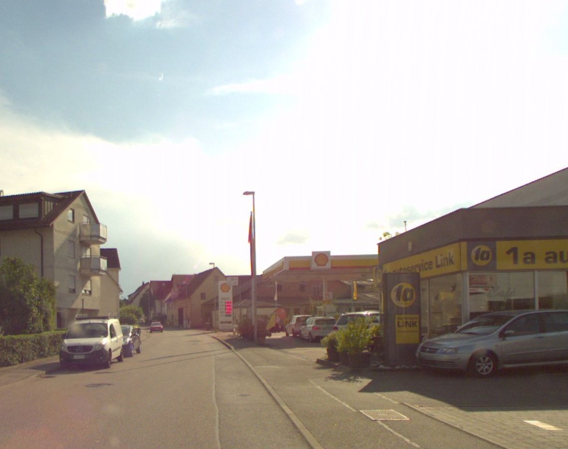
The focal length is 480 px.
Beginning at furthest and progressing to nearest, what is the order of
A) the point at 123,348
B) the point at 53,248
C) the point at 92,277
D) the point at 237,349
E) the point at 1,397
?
the point at 92,277
the point at 53,248
the point at 237,349
the point at 123,348
the point at 1,397

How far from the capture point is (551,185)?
77.9 ft

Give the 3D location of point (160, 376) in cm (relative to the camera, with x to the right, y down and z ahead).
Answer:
(-349, 421, 1296)

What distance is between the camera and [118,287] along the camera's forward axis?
170 feet

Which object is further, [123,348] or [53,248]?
[53,248]

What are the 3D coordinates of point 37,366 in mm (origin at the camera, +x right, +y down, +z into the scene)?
(-8727, 4816, 15162)

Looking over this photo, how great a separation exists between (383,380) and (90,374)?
8.29 m

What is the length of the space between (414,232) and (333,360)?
17.3 ft

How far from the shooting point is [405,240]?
18.8 meters

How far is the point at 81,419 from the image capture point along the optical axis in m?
6.79

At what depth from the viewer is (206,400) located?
880cm

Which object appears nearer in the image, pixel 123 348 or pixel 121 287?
pixel 123 348

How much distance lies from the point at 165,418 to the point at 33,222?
102ft

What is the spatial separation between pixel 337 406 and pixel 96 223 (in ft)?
123

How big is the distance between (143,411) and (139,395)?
171 cm

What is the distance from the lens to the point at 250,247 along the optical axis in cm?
3075

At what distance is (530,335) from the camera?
503 inches

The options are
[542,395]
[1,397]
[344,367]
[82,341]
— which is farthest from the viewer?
[82,341]

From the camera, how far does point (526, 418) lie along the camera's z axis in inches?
301

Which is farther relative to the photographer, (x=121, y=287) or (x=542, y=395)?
(x=121, y=287)

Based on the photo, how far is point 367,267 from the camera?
34.1 metres

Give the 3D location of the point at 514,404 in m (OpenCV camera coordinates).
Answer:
(3.67, 2.98, 8.86)

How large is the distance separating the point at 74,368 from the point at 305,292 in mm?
65966
